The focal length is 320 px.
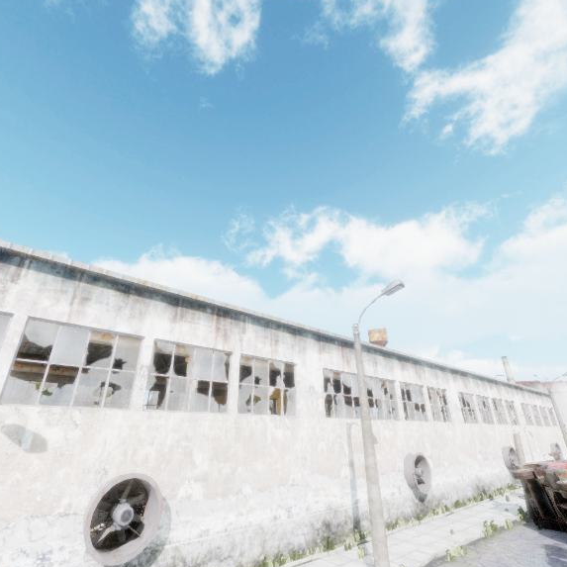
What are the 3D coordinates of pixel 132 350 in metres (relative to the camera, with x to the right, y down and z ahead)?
(-11.40, 5.12, 23.35)

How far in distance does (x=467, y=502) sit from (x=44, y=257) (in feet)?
96.8

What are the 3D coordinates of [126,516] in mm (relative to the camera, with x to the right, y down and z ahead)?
(-4717, 6968, 9377)

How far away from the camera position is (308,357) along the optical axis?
17.7m

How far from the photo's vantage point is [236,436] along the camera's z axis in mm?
13320

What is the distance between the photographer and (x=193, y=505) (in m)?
11.4

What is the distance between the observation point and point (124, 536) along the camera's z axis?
9897mm

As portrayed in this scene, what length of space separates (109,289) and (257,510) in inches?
418

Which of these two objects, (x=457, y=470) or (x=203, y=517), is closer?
(x=203, y=517)

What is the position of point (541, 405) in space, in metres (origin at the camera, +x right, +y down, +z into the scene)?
(36.32, 17.32, 46.57)

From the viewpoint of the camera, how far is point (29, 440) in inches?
350

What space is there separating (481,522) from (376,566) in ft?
42.6

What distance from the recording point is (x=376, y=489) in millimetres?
11363

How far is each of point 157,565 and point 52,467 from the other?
15.2 feet

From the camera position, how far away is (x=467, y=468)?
26.0 meters

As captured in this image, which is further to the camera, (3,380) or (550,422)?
(550,422)

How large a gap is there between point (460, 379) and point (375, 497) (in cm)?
2364

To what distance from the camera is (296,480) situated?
14684 millimetres

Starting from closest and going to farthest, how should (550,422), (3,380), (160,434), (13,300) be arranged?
(3,380)
(13,300)
(160,434)
(550,422)

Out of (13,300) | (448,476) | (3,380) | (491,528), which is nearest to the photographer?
(3,380)

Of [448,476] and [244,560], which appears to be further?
[448,476]

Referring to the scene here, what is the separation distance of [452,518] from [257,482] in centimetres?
1464

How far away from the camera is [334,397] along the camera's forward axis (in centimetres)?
4078
